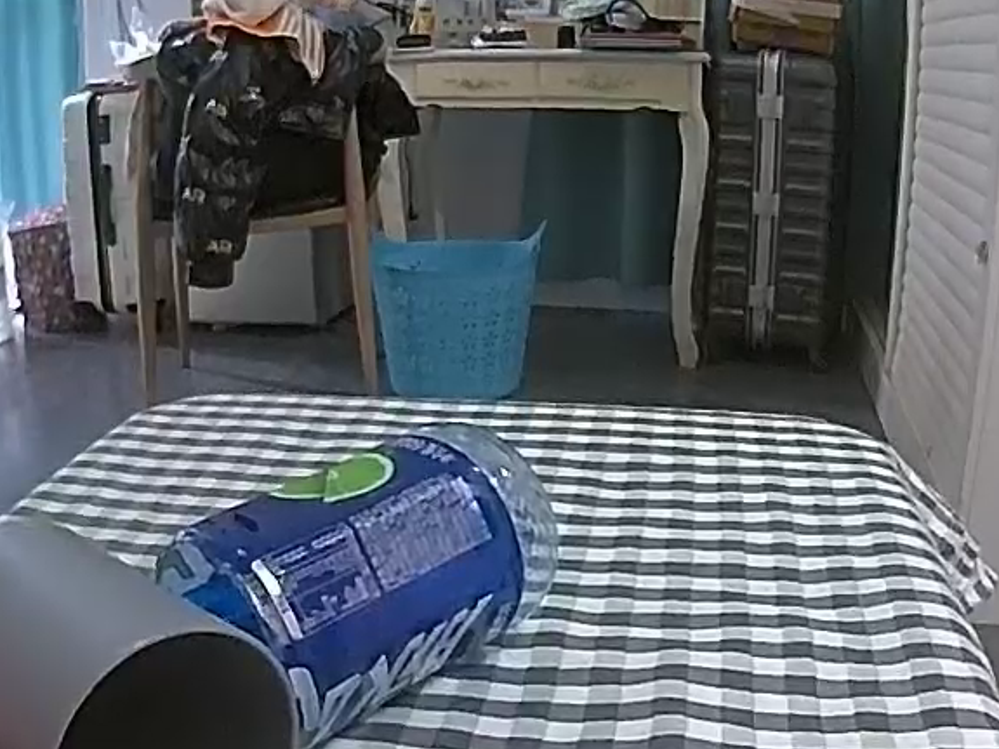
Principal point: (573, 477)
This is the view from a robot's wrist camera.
- What is the camera-relative position of the blue plastic bottle, in mm, with the axes x right, y down, z forward?
= -55, 24, 282
- quick one: x, y, z of the grey cup from the camera in mm? axes x right, y down, z forward.
= -117, 38, 217
